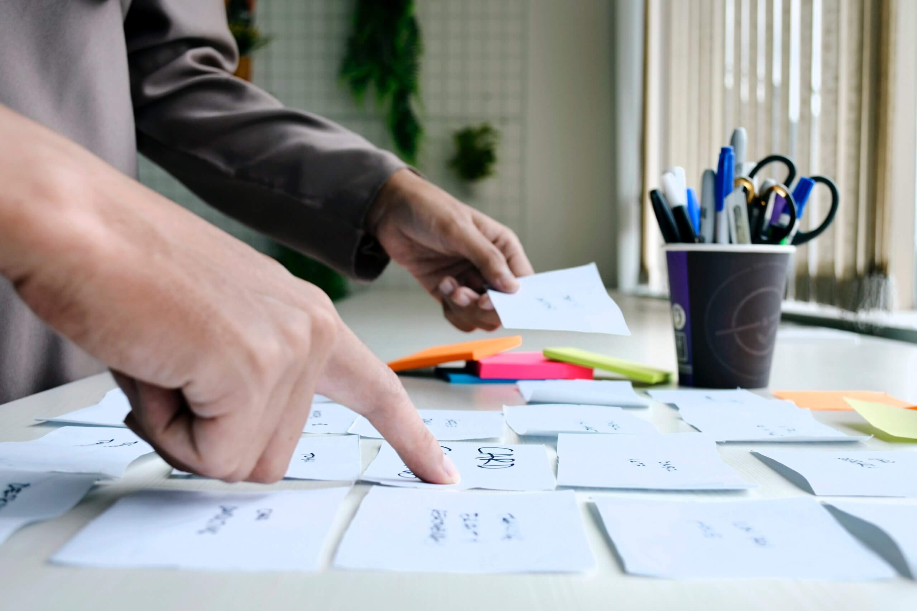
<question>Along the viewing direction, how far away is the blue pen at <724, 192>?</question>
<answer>61.1 cm</answer>
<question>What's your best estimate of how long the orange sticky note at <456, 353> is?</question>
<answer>8.6 cm</answer>
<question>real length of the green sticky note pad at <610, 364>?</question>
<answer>8.2 cm</answer>
